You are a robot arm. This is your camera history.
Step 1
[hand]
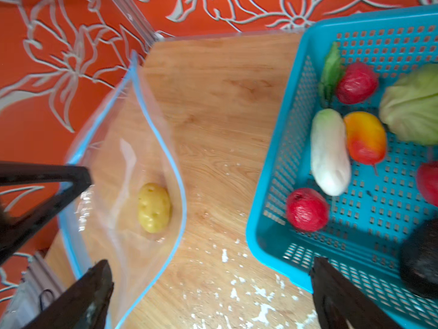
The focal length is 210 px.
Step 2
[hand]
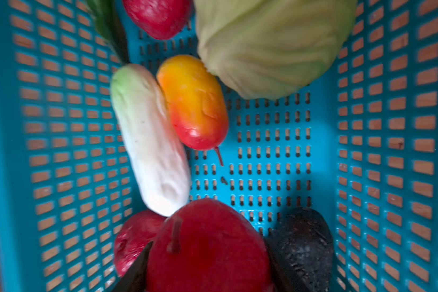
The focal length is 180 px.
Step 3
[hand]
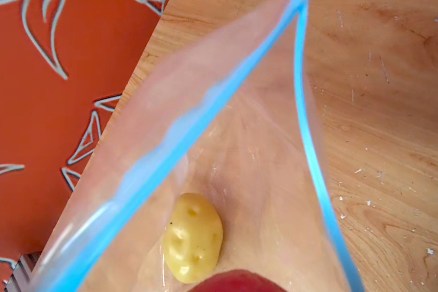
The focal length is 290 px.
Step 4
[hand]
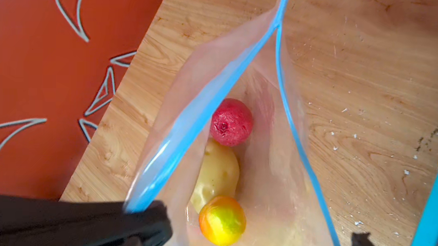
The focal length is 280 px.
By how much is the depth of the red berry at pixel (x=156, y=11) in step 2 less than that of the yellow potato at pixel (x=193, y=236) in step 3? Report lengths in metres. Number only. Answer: 0.191
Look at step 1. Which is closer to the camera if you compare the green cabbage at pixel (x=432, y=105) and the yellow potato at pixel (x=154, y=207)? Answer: green cabbage
